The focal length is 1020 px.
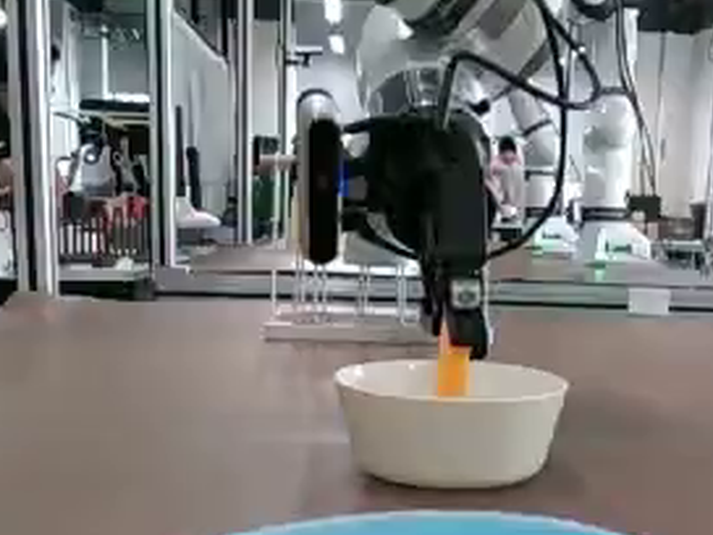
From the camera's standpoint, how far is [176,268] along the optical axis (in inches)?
77.45

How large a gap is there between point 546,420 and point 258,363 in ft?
1.353

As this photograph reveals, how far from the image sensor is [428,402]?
465 millimetres

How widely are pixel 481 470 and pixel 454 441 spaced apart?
0.020 metres

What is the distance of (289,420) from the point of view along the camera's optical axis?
2.080 ft

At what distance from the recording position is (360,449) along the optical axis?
50.0 centimetres

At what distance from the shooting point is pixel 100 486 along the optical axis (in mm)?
480

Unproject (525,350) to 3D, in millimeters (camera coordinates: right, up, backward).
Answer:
(162, -80, -964)

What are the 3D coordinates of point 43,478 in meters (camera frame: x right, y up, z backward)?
(-0.150, -0.102, -0.495)

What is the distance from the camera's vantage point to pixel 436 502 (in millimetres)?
460

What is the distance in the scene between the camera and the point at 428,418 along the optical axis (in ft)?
1.531

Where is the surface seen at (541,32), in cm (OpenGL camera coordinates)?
(14.8, 18.4, -83.2)

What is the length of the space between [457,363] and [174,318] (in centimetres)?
64.4

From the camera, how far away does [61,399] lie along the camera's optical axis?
0.691 metres

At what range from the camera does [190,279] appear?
1.868m

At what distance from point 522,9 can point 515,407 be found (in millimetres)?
426
